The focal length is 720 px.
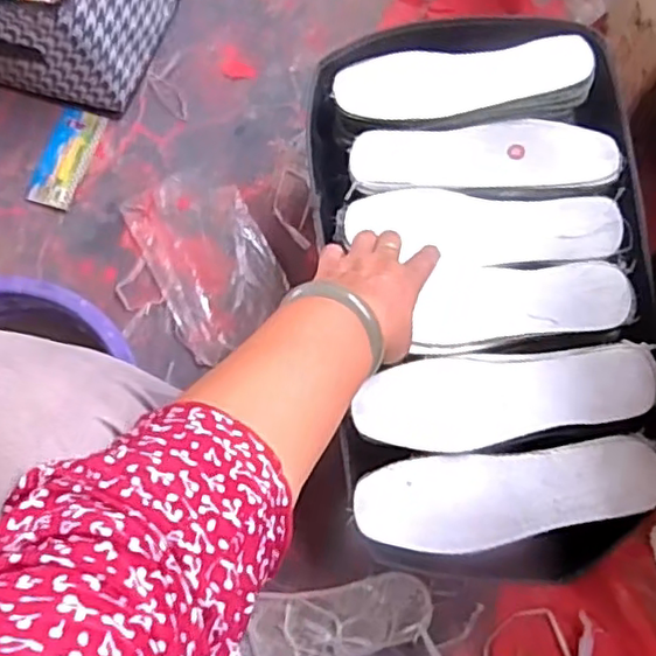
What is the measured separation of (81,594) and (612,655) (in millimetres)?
597

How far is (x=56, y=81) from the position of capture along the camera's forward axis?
33.02 inches

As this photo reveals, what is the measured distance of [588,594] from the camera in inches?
26.89

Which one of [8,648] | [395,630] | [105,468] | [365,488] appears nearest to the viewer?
[8,648]

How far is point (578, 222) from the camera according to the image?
0.61 m

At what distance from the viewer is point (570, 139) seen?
0.62 m

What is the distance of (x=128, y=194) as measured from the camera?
2.786 feet

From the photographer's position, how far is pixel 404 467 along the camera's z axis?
56.3cm

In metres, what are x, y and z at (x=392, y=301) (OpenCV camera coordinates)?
(0.047, -0.019, 0.499)

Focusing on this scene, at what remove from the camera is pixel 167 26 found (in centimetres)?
89.2

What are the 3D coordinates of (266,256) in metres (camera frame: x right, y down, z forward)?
(-0.065, -0.082, 0.825)

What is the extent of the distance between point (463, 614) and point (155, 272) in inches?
19.32

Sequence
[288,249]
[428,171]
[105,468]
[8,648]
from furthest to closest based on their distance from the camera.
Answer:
[288,249] → [428,171] → [105,468] → [8,648]

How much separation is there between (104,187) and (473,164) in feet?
1.47

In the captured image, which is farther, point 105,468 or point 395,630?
point 395,630

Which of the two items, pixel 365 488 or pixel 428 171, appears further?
pixel 428 171

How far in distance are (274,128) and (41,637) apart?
70.5cm

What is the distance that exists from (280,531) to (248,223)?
0.53 metres

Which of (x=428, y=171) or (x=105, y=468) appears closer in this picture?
(x=105, y=468)

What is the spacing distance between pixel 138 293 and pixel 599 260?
502 mm

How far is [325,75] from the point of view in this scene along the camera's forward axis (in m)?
0.66

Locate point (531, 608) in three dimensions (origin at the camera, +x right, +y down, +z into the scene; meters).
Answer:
(0.204, 0.277, 0.697)

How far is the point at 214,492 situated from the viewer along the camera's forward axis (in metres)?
0.32
